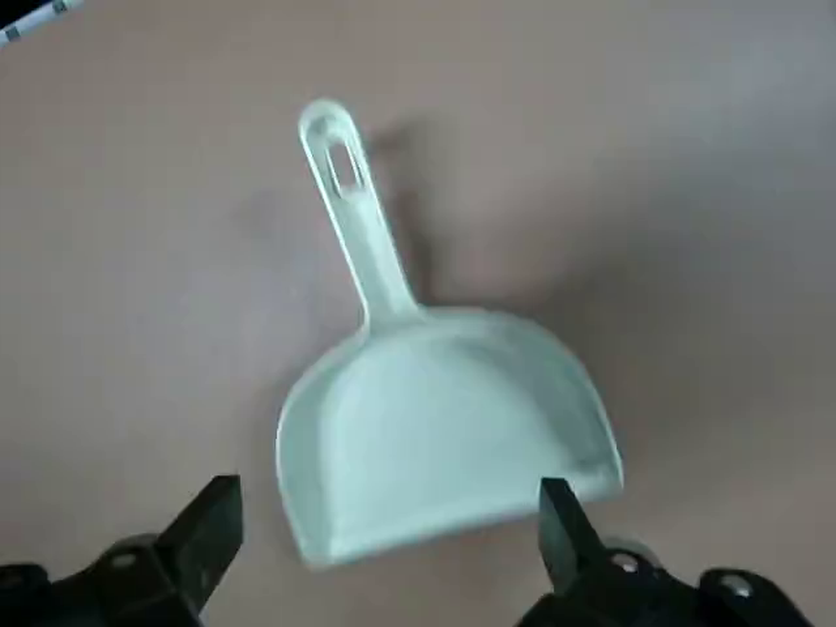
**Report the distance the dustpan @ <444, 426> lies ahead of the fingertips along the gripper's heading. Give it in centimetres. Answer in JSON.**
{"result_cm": 21}

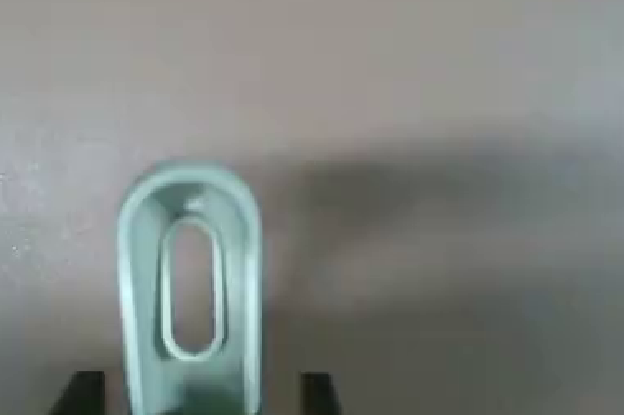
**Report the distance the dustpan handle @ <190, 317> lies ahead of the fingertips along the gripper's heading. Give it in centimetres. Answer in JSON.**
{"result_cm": 7}

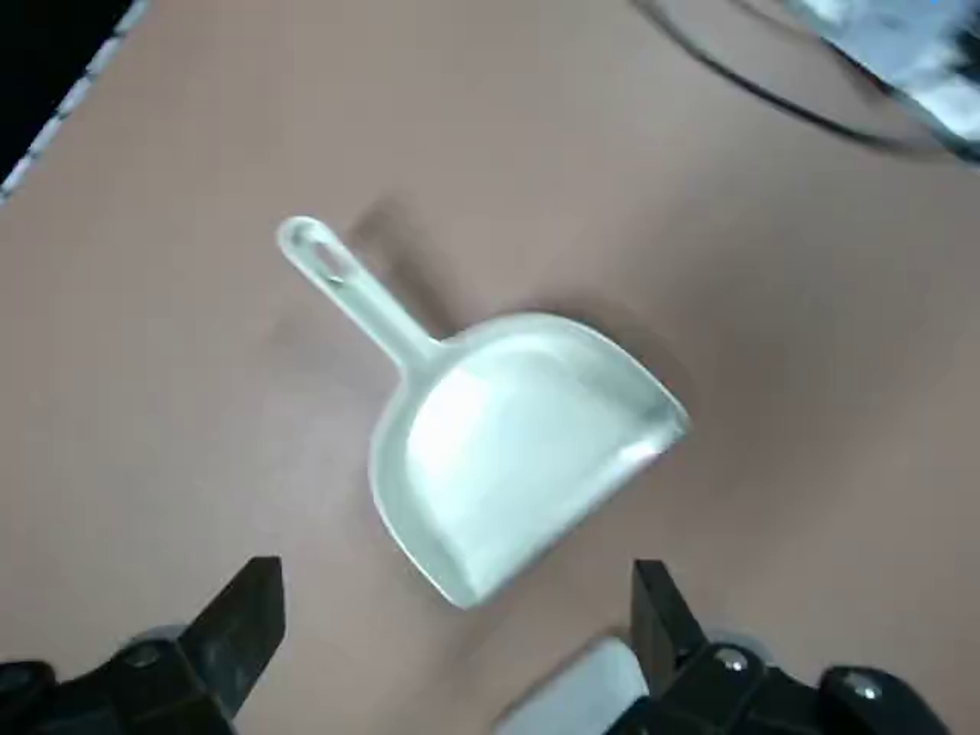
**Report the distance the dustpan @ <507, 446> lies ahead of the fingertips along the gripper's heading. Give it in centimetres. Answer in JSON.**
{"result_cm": 31}

